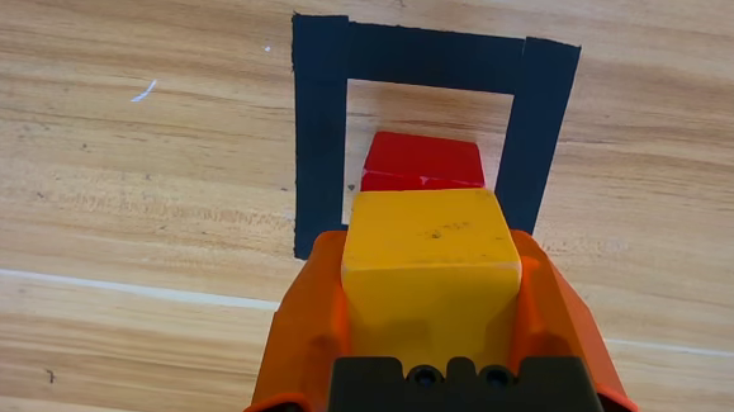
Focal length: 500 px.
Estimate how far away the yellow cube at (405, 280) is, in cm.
11.6
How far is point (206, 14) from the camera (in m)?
0.18
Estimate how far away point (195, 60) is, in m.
0.18
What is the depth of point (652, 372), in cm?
24.6
